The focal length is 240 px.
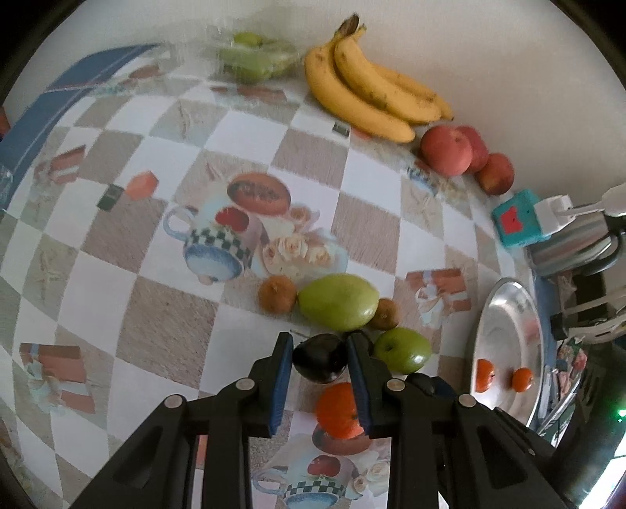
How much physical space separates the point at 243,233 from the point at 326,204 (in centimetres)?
7.5

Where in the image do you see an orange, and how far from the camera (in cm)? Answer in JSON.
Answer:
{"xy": [338, 411], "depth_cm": 13.1}

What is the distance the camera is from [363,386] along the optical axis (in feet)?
0.261

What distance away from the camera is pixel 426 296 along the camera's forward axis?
8.38 inches

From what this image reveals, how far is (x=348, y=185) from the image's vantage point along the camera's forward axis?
0.699 feet

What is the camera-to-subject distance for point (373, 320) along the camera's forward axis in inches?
6.68

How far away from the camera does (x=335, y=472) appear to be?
0.462 ft

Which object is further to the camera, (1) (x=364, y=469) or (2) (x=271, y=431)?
(1) (x=364, y=469)

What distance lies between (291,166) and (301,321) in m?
0.134

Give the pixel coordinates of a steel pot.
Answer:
(567, 250)

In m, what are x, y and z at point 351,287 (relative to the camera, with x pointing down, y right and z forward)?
(0.007, 0.022, 0.151)

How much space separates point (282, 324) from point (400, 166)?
22.1cm

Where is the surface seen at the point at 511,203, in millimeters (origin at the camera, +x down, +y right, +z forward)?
(-115, 309, 275)

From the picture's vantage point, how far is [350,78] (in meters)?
0.204

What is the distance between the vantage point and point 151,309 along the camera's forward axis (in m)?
0.135

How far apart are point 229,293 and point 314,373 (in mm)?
83

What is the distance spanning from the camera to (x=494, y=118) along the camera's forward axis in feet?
0.888

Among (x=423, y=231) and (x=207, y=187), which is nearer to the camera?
(x=207, y=187)

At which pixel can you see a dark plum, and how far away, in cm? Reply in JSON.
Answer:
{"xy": [319, 358], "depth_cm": 11.2}
